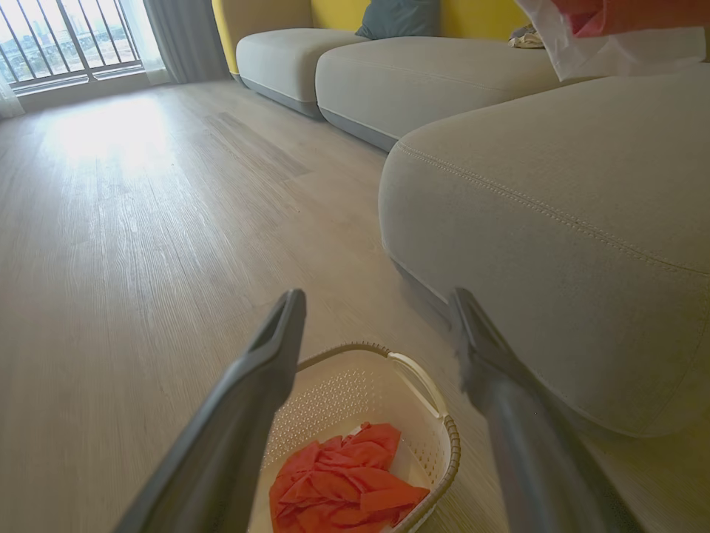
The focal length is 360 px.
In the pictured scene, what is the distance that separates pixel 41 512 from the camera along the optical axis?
1.742 feet

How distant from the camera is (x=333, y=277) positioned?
86.6 centimetres

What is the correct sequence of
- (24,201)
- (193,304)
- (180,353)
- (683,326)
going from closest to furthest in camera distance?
(683,326) < (180,353) < (193,304) < (24,201)

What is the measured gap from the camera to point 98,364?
738mm

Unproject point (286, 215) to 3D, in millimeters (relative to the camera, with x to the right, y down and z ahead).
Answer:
(-206, -153, 1118)

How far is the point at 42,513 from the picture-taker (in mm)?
531

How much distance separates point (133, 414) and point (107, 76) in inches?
123.32

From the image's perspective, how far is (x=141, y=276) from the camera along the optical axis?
948 millimetres

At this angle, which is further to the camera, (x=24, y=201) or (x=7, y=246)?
(x=24, y=201)

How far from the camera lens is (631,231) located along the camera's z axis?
33.6cm

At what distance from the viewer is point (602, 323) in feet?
1.168

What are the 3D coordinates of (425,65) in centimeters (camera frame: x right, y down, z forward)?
(21.1, -60.6, 105.9)

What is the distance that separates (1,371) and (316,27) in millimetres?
2489

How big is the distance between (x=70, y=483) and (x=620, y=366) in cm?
76.0

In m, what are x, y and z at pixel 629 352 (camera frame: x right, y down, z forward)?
(0.277, 0.087, 0.343)

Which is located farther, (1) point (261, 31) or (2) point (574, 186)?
(1) point (261, 31)

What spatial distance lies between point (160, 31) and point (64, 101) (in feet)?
2.819

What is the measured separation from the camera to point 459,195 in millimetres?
494

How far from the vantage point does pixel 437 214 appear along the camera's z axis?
0.541 meters

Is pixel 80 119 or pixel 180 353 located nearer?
pixel 180 353

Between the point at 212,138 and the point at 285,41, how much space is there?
1.994 ft

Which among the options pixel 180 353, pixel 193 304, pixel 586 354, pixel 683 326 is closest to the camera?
pixel 683 326

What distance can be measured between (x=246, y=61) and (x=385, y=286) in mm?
2060
